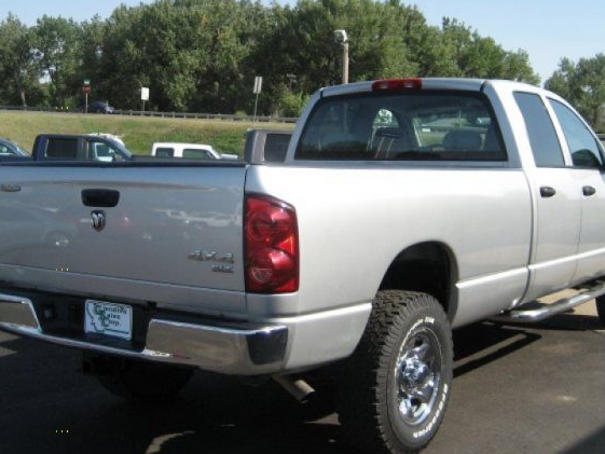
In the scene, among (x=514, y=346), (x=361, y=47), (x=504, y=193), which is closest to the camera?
(x=504, y=193)

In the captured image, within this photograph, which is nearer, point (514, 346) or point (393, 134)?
point (393, 134)

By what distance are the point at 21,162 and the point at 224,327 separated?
5.58 feet

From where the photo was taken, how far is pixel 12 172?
4.23 m

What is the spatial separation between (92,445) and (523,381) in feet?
9.85

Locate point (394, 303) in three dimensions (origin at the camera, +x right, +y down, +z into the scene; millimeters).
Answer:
(456, 381, 4015)

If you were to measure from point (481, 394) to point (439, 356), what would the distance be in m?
1.14

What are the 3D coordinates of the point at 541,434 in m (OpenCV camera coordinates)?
(1.35, 1.17, 4.61)

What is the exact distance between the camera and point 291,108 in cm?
6961

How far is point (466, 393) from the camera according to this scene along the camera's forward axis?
5372 millimetres

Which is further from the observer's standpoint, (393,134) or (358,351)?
(393,134)

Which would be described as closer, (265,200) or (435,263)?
(265,200)

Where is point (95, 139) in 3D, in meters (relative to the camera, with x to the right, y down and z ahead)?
(-4.46, -1.88, 17.06)

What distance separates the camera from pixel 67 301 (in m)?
3.98

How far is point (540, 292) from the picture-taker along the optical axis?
5468 mm

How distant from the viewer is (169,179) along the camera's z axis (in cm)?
364

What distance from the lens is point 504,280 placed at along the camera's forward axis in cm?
492

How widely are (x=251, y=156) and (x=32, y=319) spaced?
2.89m

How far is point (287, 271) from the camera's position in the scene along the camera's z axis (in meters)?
3.39

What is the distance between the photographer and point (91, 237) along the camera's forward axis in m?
3.90

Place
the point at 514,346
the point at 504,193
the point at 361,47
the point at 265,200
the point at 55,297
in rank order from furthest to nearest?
the point at 361,47 → the point at 514,346 → the point at 504,193 → the point at 55,297 → the point at 265,200

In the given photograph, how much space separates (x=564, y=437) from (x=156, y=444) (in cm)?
228

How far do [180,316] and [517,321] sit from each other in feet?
8.86
